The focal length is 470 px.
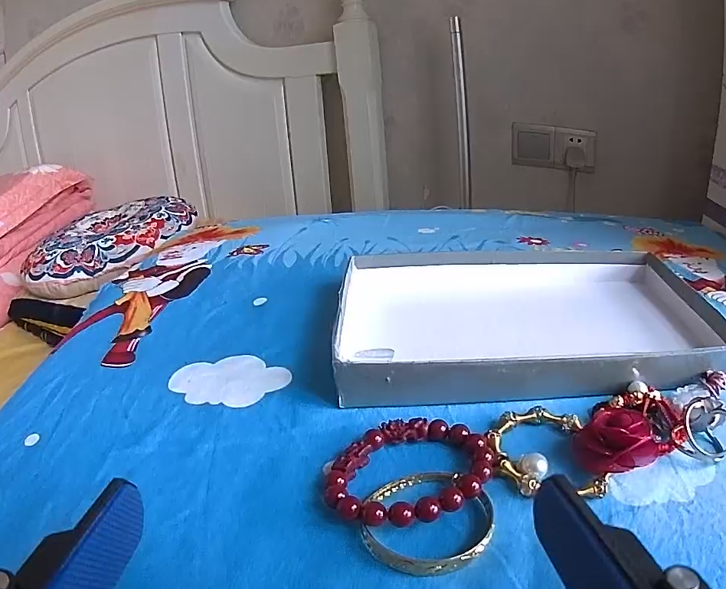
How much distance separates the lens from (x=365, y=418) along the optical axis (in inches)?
10.48

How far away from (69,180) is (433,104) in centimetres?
94.3

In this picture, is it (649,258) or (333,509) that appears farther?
(649,258)

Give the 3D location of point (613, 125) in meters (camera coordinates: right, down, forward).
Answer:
(0.506, -0.354, 0.820)

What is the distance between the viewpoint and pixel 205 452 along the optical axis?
24.7 cm

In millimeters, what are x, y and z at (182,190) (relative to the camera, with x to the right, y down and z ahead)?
(-441, -266, 1096)

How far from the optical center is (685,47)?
27.37 inches

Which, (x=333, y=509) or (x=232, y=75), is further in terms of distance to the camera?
(x=232, y=75)

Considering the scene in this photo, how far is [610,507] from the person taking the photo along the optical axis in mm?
190

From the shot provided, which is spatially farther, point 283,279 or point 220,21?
point 220,21

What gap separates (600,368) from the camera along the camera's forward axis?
0.256 m

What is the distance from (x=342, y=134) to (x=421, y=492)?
2.853ft

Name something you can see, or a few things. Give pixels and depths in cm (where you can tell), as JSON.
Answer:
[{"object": "bead bracelet", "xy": [410, 470]}, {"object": "tray", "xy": [532, 375], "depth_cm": 25.9}, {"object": "gold bangle", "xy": [426, 533]}]

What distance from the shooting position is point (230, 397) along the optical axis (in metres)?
0.293

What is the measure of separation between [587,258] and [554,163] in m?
0.571

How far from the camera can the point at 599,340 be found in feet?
1.053

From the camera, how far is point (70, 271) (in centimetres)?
68.8

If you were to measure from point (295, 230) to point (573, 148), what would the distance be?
2.045ft
